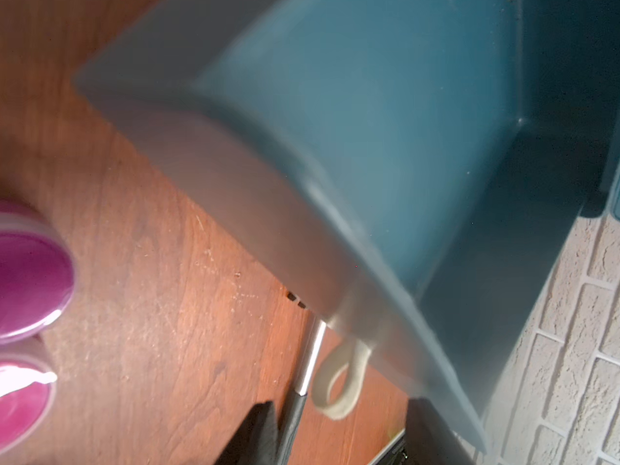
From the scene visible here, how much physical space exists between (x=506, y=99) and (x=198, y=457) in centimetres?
27.5

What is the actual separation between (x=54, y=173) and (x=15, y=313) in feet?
0.157

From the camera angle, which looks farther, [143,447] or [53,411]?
[143,447]

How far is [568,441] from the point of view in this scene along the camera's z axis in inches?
21.85

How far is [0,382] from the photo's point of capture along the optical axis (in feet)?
0.346

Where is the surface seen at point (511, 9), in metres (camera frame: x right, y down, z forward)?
(0.103, -0.107, 0.155)

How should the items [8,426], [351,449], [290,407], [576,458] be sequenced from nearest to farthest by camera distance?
1. [8,426]
2. [290,407]
3. [351,449]
4. [576,458]

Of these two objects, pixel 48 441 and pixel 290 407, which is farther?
pixel 290 407

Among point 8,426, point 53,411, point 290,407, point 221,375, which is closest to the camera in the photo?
point 8,426

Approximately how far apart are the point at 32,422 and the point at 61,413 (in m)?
0.044

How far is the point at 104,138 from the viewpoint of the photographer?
5.28 inches

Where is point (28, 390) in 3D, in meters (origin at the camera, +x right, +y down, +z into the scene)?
(-0.084, 0.045, 0.110)

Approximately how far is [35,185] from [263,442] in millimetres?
113

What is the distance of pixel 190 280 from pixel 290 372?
0.375 ft

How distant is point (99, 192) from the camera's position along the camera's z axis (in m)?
0.138

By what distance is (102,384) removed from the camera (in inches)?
6.24

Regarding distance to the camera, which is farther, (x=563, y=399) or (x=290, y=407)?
(x=563, y=399)

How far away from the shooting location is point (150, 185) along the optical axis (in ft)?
0.490

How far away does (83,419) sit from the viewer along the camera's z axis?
0.157 meters

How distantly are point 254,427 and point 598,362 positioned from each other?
0.686 meters

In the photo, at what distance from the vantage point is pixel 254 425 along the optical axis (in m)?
0.083

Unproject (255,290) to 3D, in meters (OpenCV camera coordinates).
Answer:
(-0.031, 0.033, 0.205)

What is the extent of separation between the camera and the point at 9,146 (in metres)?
0.118
